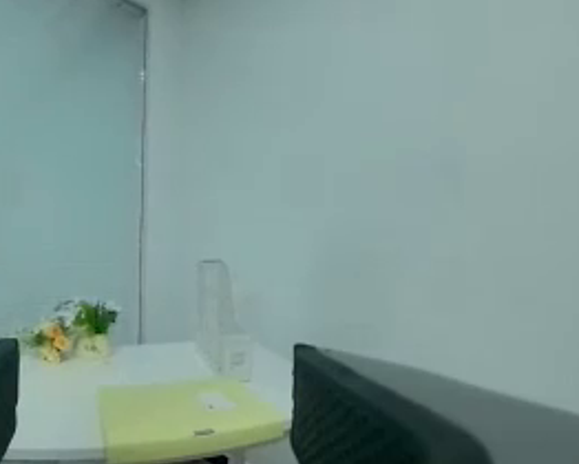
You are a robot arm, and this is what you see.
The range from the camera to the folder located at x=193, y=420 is 57.9 cm.
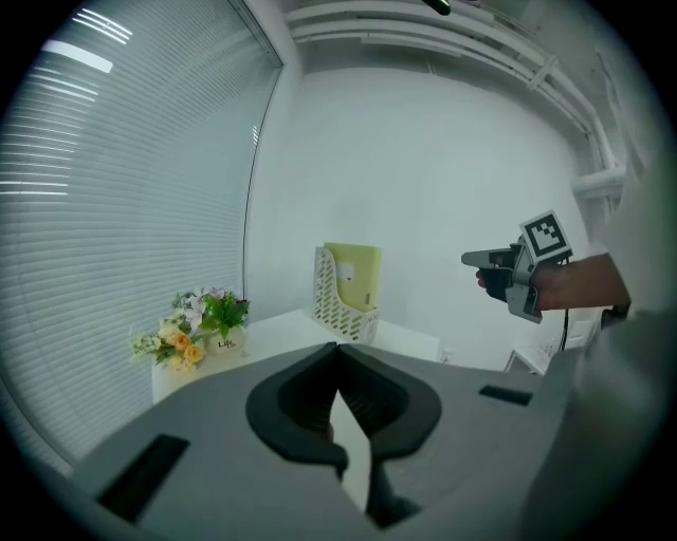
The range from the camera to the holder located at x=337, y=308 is 56.0 cm.
